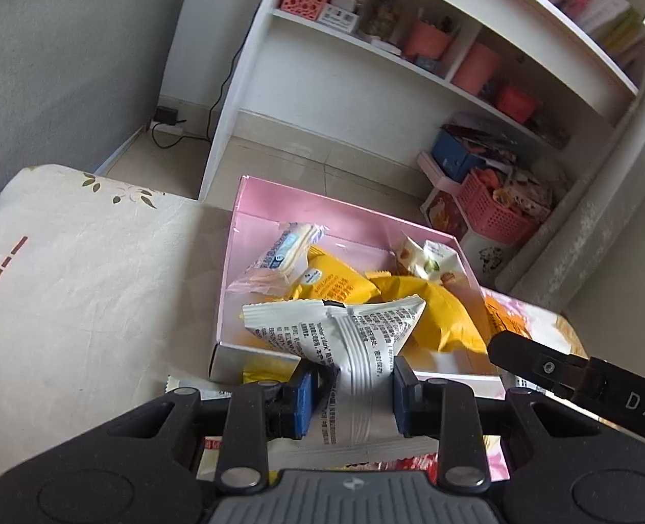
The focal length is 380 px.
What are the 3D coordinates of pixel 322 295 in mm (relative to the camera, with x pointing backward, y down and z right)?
(-274, 24, 0)

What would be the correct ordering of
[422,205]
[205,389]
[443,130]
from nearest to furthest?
[205,389]
[443,130]
[422,205]

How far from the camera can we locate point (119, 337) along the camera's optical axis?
23.5 cm

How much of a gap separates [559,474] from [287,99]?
119.0 cm

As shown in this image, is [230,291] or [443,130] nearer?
[230,291]

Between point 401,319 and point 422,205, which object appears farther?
point 422,205

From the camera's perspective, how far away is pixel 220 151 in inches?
35.55

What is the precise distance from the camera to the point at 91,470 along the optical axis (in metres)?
0.053

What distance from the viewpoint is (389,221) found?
403 millimetres

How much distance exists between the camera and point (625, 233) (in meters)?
0.783

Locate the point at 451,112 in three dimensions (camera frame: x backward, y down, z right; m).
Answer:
(-1.123, -0.494, 0.411)

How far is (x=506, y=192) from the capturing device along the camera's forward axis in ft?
2.907

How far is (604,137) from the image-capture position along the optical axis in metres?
0.823

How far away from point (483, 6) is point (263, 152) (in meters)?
0.781

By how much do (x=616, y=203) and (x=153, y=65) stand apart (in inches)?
47.27

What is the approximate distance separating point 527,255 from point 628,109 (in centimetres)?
49.5

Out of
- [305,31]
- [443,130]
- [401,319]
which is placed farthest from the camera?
[443,130]

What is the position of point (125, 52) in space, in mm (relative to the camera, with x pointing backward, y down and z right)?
(-600, -417, -398)

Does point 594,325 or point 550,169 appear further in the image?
point 550,169

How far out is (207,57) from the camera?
941mm

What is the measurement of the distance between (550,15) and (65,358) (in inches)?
33.72

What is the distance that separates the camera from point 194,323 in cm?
26.9

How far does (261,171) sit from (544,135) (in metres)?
0.864
